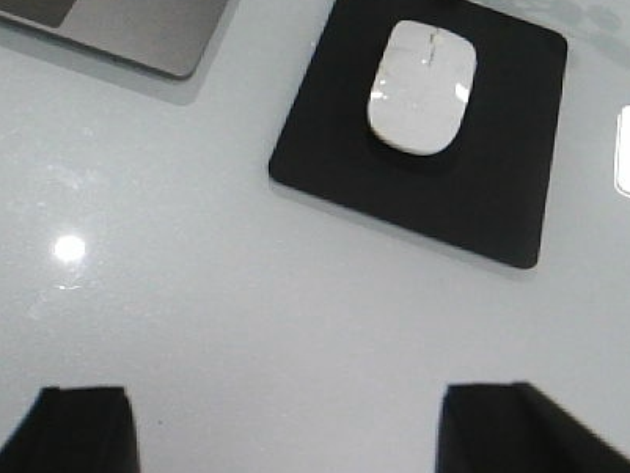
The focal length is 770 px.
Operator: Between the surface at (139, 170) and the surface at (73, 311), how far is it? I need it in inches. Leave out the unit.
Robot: 3.6
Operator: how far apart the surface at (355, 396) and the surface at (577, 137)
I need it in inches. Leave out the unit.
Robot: 9.5
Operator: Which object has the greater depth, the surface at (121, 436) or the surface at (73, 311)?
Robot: surface at (73, 311)
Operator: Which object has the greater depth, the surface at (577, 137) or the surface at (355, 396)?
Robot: surface at (577, 137)
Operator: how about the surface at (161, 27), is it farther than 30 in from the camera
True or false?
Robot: False
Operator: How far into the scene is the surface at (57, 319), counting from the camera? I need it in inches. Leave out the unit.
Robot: 14.5
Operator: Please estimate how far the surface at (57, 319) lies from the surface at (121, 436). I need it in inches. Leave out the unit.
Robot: 11.1
